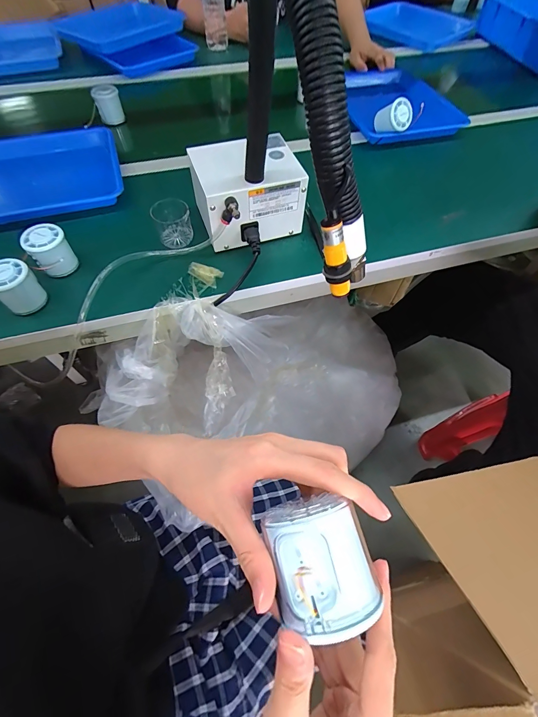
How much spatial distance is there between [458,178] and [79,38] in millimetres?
1110

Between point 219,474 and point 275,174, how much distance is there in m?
0.44

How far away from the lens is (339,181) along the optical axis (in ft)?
0.76

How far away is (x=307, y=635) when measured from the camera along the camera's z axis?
0.16 meters

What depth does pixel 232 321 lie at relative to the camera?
0.53 m

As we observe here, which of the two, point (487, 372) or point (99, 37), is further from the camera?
point (487, 372)

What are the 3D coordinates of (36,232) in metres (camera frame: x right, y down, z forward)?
(-0.342, -0.185, 0.472)

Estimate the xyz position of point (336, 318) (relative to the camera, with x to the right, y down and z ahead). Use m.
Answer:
(0.165, -0.097, 0.784)

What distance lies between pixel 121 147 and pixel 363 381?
0.83m

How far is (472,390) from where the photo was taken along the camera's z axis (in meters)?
1.20

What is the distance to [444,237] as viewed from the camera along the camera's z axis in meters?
0.56

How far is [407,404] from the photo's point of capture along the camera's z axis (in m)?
1.20

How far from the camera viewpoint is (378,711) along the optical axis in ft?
0.52

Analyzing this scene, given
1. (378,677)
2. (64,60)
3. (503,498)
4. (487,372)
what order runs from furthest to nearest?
(487,372) → (64,60) → (503,498) → (378,677)

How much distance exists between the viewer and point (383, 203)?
1.955 feet

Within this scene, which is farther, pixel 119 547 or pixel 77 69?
pixel 77 69

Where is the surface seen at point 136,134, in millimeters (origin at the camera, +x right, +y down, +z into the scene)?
(-308, -522, 746)

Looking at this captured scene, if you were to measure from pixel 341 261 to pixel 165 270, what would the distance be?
35.9cm

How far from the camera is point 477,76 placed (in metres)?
0.99

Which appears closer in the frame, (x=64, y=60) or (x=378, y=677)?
(x=378, y=677)

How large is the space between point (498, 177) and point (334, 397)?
50.9cm

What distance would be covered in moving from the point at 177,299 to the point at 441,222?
0.49 metres

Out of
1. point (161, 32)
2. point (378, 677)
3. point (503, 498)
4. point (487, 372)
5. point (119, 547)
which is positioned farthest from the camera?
point (487, 372)
